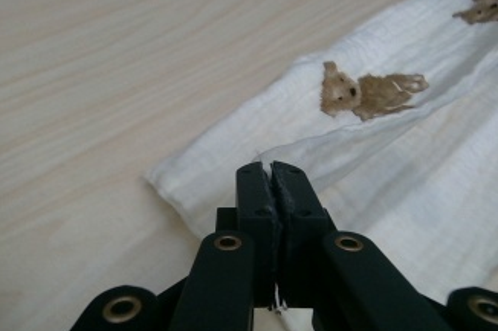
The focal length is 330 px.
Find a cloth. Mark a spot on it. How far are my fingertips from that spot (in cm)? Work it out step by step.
Where the fingertips would meet: pixel (266, 191), depth ≈ 11.4 cm
Cloth: pixel (433, 176), depth ≈ 19.2 cm
Ahead = object depth − fingertip depth = 19.2 − 11.4 = 7.8 cm
Right of the fingertips ≈ 10.4 cm
Down from the fingertips ≈ -0.4 cm
Straight-line distance = √(ahead² + right² + down²) = √(7.8² + 10.4² + (-0.4)²) = 13.0 cm
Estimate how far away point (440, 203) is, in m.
0.183
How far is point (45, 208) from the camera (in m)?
0.170
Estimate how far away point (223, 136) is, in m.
0.196
